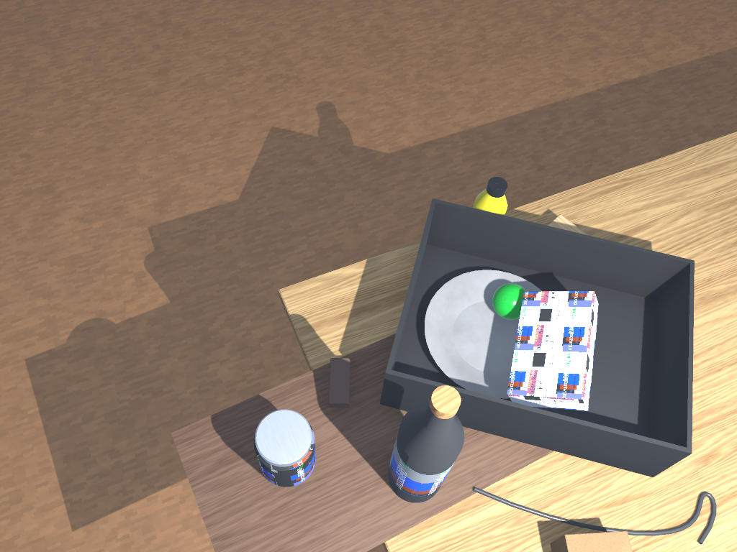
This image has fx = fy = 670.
**Question:** Please report the distance between the lens and the block seen at (339, 382).
**Answer:** about 98.3 centimeters

**Question:** Estimate how far the bottle seen at (427, 446) lies from the ball seen at (508, 300) in the physical scene.
**Answer:** about 35.0 centimeters

**Question:** Which has the larger distance to the camera, the bottle seen at (427, 446) or the ball seen at (508, 300)?
**Answer:** the ball

**Question:** Estimate the depth separation of the point at (134, 106) relative to the box seen at (554, 350).
**Answer:** about 140.9 centimeters

